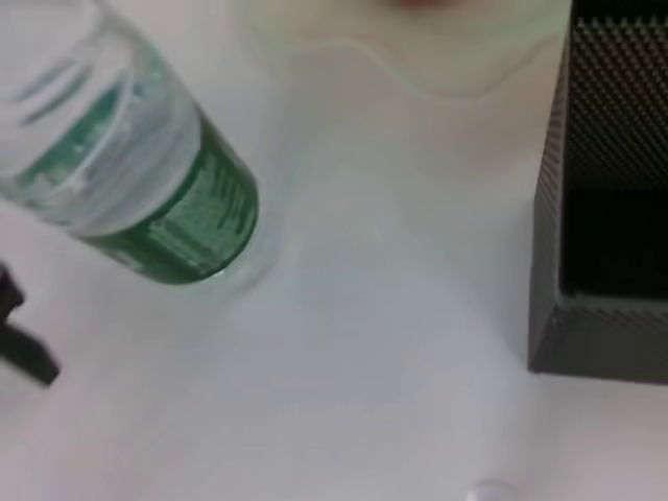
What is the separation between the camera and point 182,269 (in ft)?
0.722

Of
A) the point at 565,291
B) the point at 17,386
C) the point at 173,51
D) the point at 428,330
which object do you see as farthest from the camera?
the point at 173,51

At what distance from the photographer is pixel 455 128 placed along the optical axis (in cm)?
26.4

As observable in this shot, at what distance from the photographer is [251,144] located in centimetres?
28.2

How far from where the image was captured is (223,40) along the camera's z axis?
30.4 centimetres

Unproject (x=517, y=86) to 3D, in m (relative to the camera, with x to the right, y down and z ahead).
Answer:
(0.073, -0.069, 0.264)

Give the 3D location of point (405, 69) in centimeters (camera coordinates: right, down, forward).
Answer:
(2.8, -8.0, 27.7)

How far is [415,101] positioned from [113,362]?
16.7 cm

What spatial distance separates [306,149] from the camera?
275 millimetres

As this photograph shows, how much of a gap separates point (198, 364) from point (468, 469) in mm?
110

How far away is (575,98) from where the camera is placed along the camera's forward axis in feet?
0.588

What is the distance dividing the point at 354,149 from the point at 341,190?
0.063 feet

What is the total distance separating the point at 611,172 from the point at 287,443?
0.497 ft

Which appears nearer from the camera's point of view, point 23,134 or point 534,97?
point 23,134

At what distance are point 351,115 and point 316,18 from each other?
0.180 feet

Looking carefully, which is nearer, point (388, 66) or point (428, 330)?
point (428, 330)

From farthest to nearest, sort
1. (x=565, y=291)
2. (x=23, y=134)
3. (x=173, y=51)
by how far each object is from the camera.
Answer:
(x=173, y=51) → (x=23, y=134) → (x=565, y=291)

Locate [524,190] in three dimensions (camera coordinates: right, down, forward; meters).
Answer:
(0.072, -0.024, 0.249)

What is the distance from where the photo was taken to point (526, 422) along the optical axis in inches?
8.73

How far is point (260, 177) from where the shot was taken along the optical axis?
0.904 feet

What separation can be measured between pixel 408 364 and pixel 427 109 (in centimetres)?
10.9

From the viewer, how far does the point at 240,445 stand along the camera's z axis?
24.0 cm
